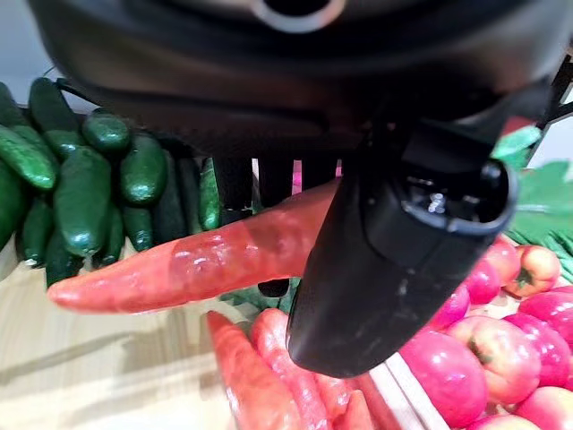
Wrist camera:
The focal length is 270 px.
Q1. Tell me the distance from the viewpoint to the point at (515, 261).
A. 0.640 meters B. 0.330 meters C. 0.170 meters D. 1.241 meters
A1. B

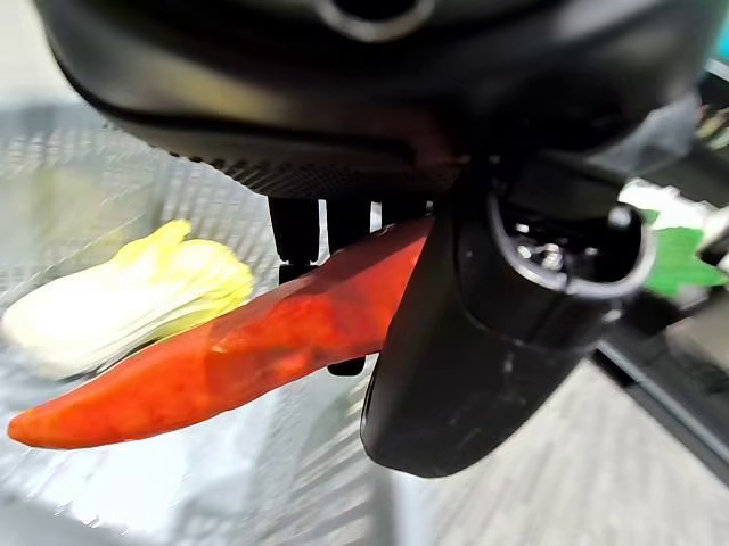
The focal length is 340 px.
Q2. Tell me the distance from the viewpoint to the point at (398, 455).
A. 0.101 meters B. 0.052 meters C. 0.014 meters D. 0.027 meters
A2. A

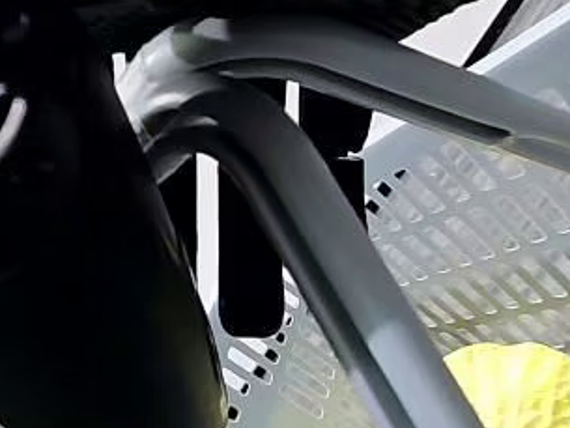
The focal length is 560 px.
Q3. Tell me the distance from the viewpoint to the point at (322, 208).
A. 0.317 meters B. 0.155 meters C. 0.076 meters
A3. C

